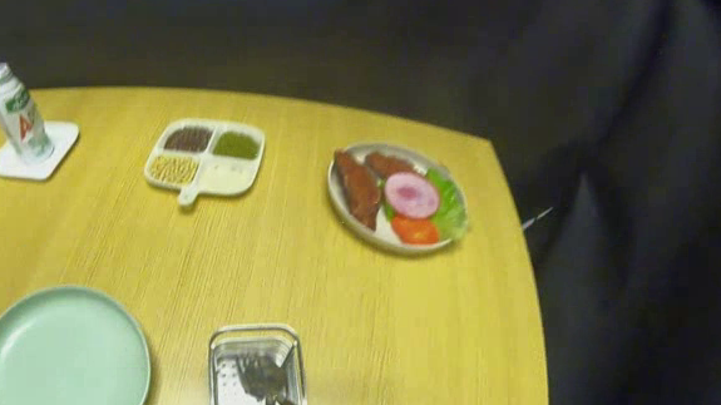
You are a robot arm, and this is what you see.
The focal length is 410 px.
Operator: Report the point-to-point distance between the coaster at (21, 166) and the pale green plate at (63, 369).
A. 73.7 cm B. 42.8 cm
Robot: B.
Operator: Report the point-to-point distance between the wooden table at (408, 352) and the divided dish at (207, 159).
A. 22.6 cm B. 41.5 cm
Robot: B.
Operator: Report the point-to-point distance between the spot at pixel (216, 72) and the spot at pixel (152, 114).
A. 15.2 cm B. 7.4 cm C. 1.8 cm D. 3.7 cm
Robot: A.
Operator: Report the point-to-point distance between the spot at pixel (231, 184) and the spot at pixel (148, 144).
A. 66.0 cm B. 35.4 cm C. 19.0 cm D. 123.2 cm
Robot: C.
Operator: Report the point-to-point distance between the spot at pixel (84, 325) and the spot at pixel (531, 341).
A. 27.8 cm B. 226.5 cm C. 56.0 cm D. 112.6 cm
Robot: C.
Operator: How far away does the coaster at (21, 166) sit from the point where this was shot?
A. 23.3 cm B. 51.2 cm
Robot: B.
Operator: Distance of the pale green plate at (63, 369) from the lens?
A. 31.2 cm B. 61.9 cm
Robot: A.
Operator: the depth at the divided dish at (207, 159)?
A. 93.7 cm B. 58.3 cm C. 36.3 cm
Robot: B.
